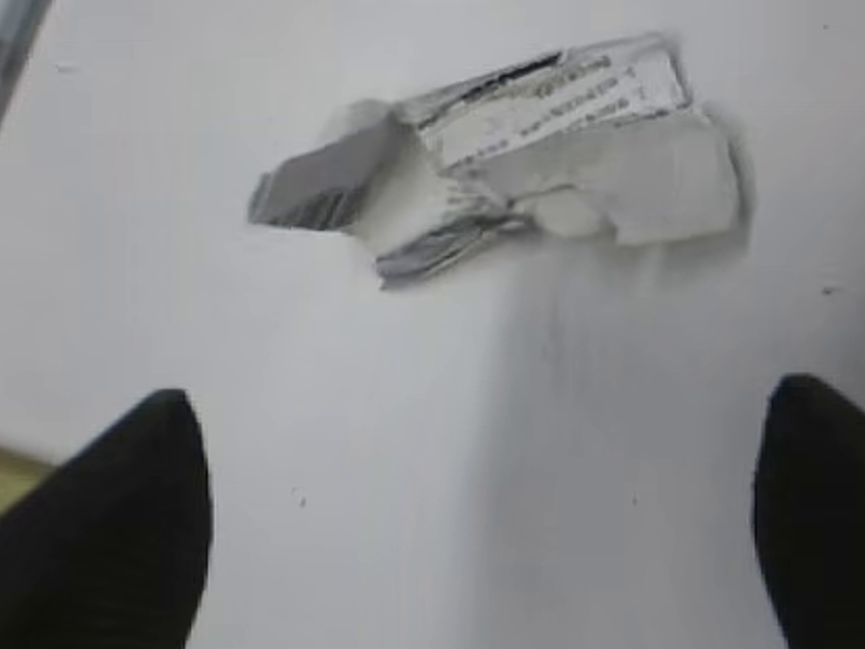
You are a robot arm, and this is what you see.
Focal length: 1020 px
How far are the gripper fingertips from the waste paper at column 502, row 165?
92 millimetres
